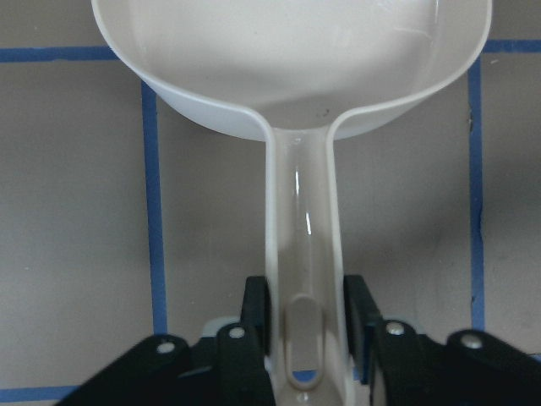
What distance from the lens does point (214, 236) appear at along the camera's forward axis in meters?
0.28

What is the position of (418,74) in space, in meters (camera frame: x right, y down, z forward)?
(0.081, -0.073, 0.226)

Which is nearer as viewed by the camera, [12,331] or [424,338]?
[424,338]

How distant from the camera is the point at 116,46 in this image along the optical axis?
173 millimetres

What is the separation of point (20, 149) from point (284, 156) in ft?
0.68

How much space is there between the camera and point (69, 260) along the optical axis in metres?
0.28

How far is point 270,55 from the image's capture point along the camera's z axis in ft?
0.77

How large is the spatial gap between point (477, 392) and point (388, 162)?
0.691ft

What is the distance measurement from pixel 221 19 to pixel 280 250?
0.15m

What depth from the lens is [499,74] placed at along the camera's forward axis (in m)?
0.29

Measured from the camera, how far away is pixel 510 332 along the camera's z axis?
303 mm

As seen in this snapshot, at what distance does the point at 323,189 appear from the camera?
16.5cm

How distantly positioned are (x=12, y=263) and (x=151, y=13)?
0.645ft

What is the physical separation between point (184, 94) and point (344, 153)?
0.513 ft

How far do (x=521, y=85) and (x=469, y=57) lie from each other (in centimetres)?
14.5

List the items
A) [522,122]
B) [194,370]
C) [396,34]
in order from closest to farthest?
1. [194,370]
2. [396,34]
3. [522,122]

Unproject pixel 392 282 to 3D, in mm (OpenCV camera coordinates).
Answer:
(86, 60, 295)

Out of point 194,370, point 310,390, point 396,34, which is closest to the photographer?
point 194,370

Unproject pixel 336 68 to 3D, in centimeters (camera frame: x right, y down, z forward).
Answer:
(3.5, -8.0, 23.5)

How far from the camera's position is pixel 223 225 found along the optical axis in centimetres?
28.5

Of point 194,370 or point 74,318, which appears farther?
point 74,318

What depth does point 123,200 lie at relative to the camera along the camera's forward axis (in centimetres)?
27.9
